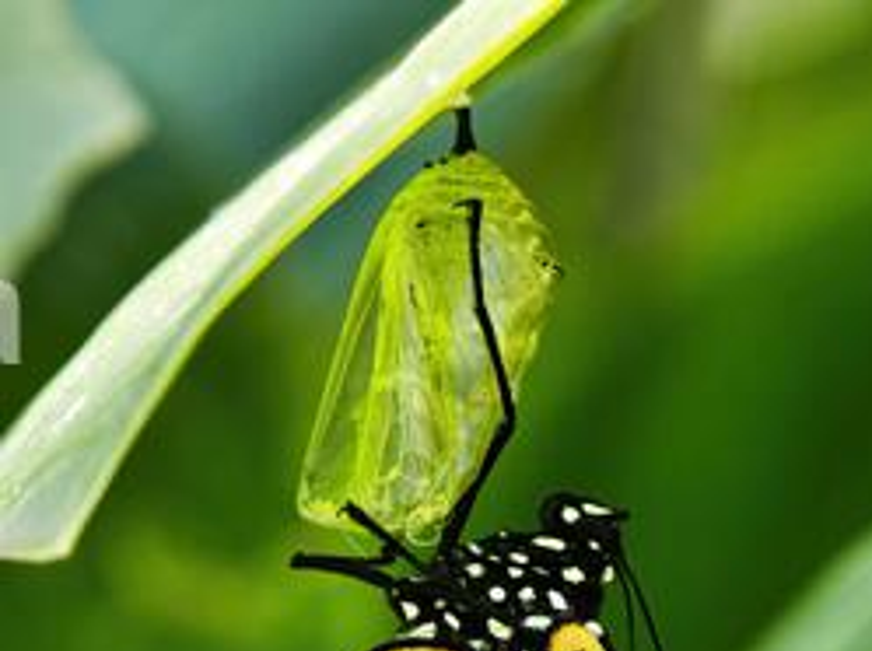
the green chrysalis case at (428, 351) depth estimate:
9 inches
